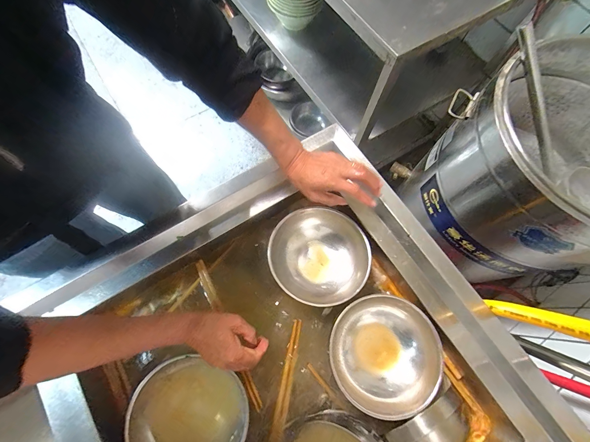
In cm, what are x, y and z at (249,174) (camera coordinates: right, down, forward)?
(-8.5, -8.7, 50.2)

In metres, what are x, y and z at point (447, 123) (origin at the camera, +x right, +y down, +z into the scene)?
(0.746, -0.475, 1.331)

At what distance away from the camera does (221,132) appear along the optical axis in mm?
1471

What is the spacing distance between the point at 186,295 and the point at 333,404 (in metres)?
0.320

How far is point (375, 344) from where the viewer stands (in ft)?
1.640

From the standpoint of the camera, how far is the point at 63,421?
0.382m

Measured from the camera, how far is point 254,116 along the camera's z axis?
392mm

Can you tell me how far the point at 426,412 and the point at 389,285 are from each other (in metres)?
0.202

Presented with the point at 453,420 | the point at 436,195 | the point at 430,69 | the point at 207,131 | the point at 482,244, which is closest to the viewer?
the point at 453,420

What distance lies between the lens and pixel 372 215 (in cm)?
49.2

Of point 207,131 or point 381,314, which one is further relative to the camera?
point 207,131

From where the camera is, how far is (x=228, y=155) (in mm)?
1405

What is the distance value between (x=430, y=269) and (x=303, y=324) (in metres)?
0.237

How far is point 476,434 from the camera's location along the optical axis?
0.451 m

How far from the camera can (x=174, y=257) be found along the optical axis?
1.520 feet

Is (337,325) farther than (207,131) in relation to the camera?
No

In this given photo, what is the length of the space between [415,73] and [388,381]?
1.303 meters

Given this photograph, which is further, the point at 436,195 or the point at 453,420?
the point at 436,195

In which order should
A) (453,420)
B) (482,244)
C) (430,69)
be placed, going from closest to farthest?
(453,420)
(482,244)
(430,69)

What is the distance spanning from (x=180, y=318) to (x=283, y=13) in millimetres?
1106

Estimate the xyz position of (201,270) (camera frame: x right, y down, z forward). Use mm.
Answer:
(-174, 93, 507)

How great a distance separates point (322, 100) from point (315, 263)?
66.7 cm

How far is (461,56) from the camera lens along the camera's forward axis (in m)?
1.027
